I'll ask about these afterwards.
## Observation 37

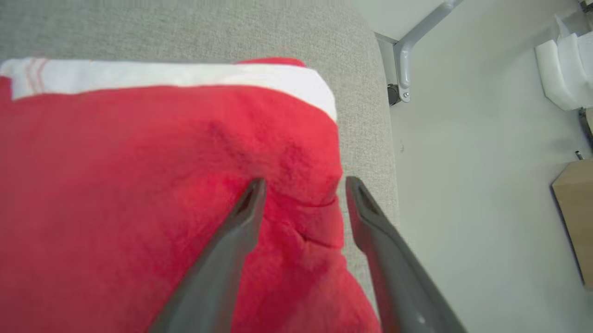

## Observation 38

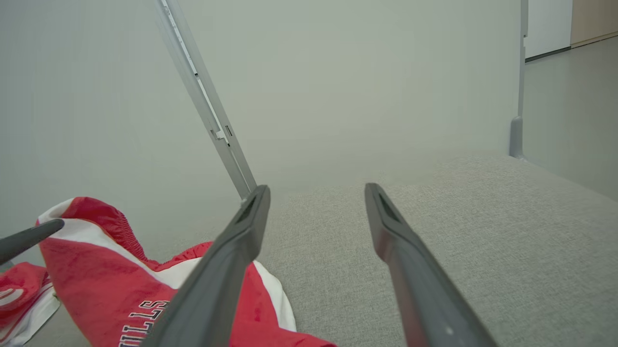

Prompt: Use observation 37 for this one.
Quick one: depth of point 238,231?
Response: 7.9 centimetres

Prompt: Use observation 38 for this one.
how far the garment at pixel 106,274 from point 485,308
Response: 35.5 centimetres

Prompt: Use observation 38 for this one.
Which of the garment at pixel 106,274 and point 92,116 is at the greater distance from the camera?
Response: point 92,116

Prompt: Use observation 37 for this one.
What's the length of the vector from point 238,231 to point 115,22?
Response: 15.2 centimetres

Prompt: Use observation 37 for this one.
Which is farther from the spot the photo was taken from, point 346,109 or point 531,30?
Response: point 531,30

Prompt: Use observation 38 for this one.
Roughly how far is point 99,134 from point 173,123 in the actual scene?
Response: 24.3 centimetres

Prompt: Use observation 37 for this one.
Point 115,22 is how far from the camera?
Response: 13.3 centimetres

